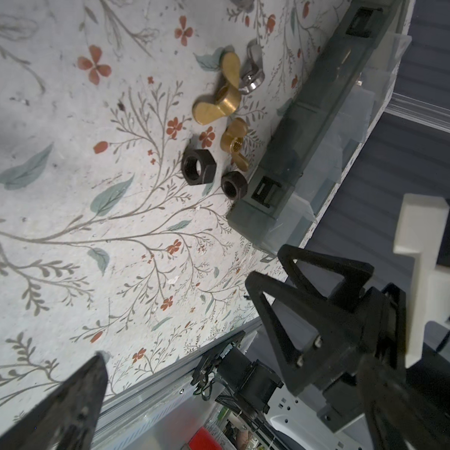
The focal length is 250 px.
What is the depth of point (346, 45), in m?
0.26
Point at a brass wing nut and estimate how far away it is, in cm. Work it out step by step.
Position in the image: (205, 111)
Endpoints: (206, 124), (240, 63)
Apparent size = sqrt((240 - 206)^2 + (124 - 63)^2) = 70 px
Physical size ≈ 4.6 cm
Distance = focal length * physical size / apparent size = 250 * 4.6 / 70 = 16.4 cm
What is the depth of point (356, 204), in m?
0.78
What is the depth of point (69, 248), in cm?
14.9
